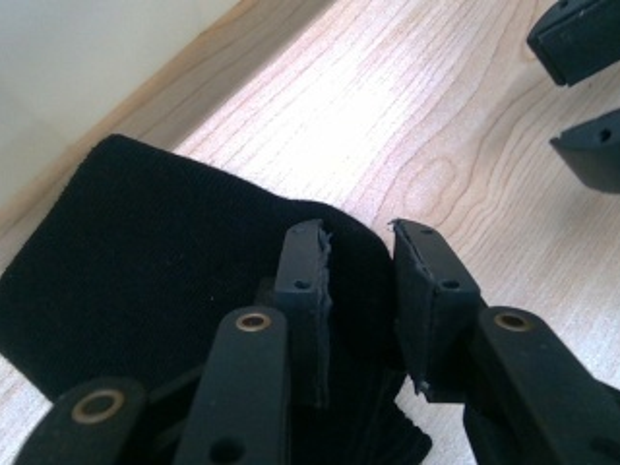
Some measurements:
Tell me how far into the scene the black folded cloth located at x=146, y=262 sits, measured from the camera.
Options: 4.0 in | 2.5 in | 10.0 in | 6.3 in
4.0 in
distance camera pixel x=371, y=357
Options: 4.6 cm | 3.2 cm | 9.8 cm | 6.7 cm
9.8 cm
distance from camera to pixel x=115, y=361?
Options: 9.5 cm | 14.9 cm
9.5 cm
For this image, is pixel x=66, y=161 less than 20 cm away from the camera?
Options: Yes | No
Yes
